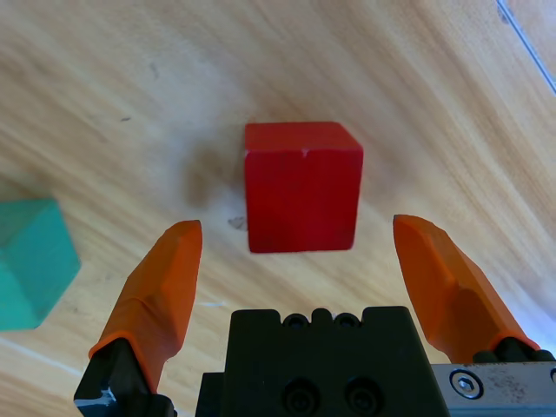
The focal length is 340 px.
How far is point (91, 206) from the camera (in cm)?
15.8
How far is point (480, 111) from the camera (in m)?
0.149
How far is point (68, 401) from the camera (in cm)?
22.0
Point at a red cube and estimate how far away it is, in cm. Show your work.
Pixel: (301, 185)
Opposite edges: (245, 188), (360, 184)
Span in the image = sqrt((360 - 245)**2 + (188 - 184)**2) = 115 px
Actual span ~ 3.9 cm
Depth = focal length * actual span / span in the image = 340 * 3.9 / 115 = 11.5 cm
